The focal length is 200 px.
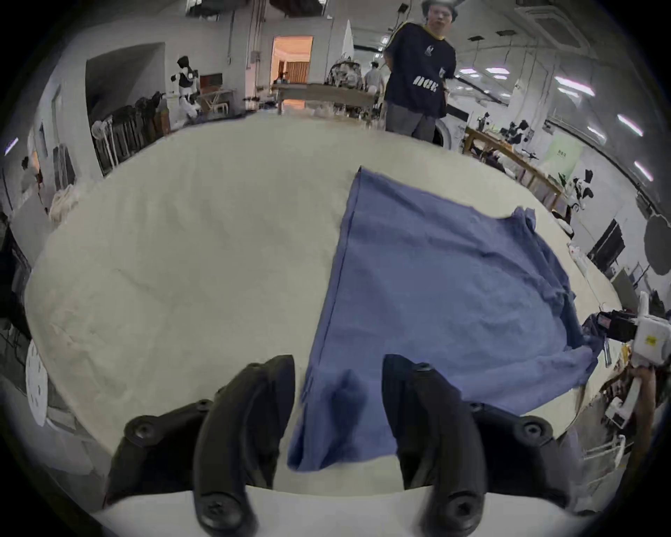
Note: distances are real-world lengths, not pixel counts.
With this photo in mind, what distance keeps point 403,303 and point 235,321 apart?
16.4 cm

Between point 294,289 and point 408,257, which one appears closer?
point 294,289

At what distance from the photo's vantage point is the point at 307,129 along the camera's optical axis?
22.03 inches

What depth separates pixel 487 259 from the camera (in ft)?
0.87

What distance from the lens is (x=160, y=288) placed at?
157 millimetres

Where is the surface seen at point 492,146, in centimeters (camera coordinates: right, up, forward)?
(126.7, 99.8, 107.5)

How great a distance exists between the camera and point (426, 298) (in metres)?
0.21

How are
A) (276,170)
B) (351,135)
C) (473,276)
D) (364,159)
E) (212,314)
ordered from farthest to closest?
(351,135), (364,159), (276,170), (473,276), (212,314)

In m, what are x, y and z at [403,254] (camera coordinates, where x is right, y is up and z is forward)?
(0.085, 0.019, 0.242)

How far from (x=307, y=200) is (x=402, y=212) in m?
0.15

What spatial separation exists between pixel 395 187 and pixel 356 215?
115 millimetres

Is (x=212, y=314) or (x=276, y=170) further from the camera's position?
(x=276, y=170)

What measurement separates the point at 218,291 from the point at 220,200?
0.16 metres

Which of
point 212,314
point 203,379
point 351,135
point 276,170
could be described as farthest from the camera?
point 351,135

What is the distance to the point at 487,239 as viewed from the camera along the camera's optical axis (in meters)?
0.29

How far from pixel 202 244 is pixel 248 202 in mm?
92

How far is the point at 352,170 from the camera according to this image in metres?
0.37

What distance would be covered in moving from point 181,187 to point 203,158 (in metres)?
0.14

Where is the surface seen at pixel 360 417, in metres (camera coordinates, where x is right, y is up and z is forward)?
(0.019, -0.116, 0.127)

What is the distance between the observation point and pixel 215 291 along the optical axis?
17.0 centimetres

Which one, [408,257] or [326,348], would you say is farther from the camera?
[408,257]

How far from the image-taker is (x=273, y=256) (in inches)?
8.13

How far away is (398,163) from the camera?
0.45 metres
